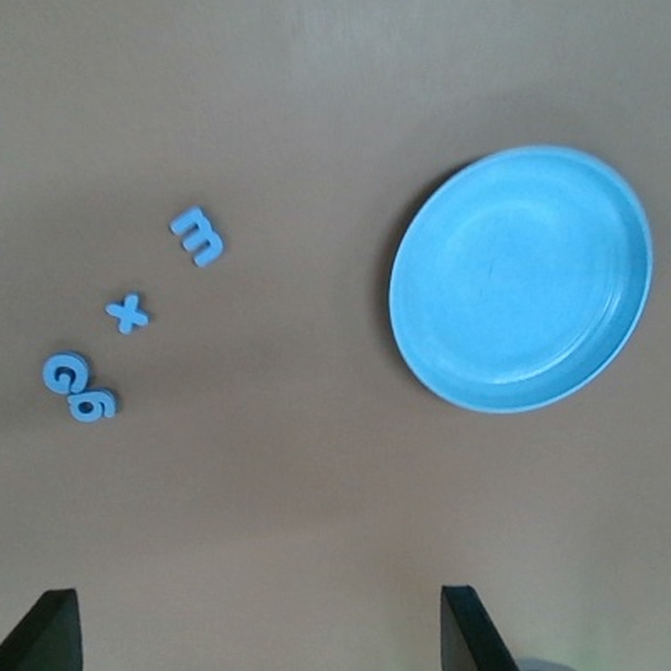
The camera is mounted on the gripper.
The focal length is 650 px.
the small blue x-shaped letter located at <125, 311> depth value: 46.4 cm.
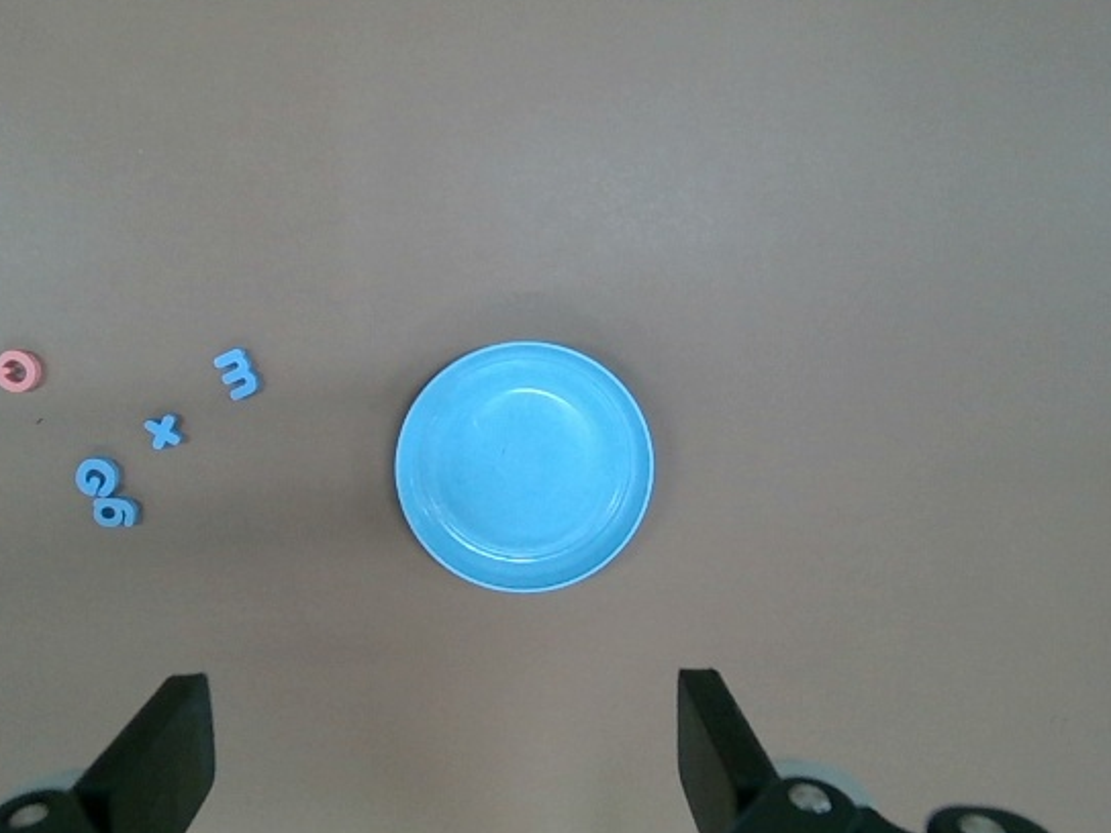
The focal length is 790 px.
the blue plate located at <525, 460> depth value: 62.5 cm.
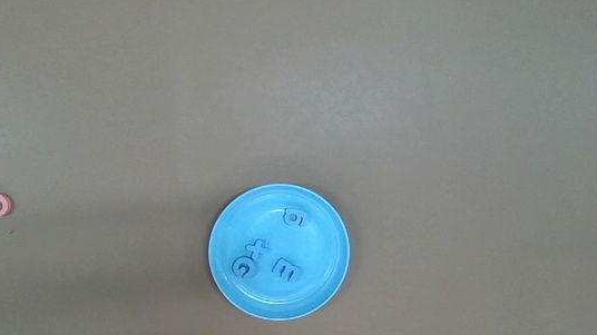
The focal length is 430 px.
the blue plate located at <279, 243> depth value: 62.2 cm.
